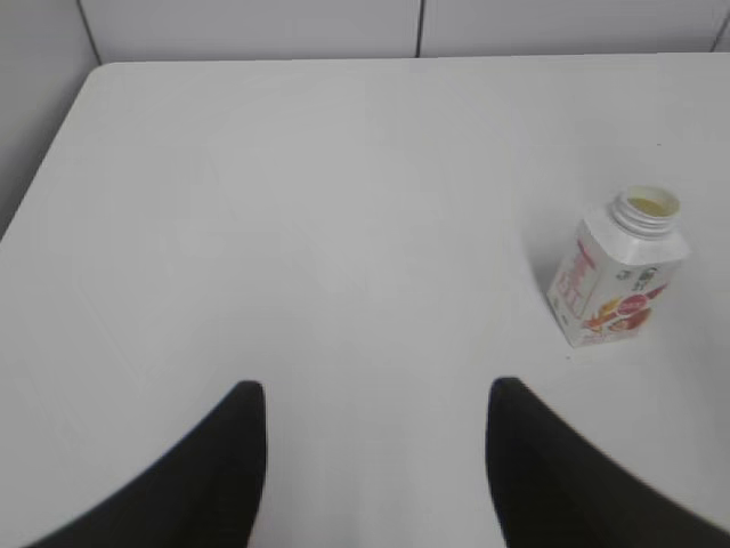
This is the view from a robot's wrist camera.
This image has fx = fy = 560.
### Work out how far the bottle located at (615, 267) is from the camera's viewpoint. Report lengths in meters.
around 0.353 meters

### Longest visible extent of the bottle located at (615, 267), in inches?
around 4.8 inches

